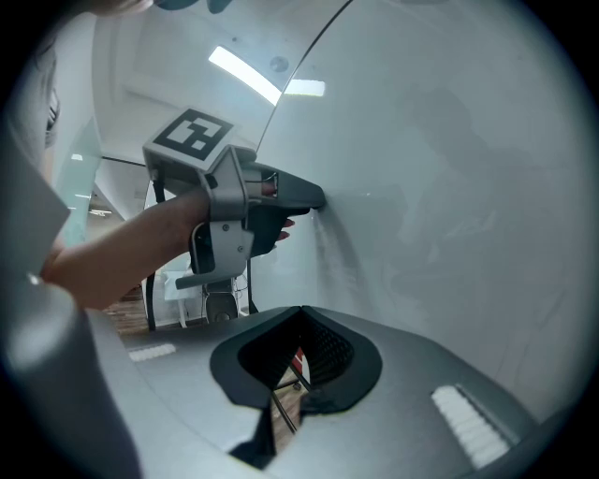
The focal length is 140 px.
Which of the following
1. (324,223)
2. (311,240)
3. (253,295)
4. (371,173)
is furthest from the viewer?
(253,295)

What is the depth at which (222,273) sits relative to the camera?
0.110 meters

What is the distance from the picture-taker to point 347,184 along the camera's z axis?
17.2 centimetres

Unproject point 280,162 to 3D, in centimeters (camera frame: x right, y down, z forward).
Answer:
(-6.3, -22.3, 38.9)

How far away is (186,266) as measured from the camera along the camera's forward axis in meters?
1.747

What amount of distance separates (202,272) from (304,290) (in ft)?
0.636

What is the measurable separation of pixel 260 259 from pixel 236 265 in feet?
1.531

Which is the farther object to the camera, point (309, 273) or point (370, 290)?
point (309, 273)

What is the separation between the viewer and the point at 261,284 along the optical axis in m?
0.558

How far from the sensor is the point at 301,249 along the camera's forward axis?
0.273 metres

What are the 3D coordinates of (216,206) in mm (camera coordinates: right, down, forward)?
(-63, -23, 95)

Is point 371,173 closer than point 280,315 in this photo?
No

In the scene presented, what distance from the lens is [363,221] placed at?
15.1cm

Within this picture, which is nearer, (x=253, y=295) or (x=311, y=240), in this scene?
(x=311, y=240)

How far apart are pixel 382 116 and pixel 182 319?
8.423 feet

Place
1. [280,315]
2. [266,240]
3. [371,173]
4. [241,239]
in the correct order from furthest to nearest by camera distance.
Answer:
[266,240] > [371,173] > [241,239] > [280,315]

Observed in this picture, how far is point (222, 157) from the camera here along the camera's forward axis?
0.094 metres

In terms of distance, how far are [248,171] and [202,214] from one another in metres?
0.057

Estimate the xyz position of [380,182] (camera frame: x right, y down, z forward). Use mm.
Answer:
(83, -57, 132)

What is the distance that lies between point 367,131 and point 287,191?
0.124m

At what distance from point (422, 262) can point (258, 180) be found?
6.53 inches

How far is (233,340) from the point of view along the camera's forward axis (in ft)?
0.183

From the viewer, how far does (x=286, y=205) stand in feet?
0.479
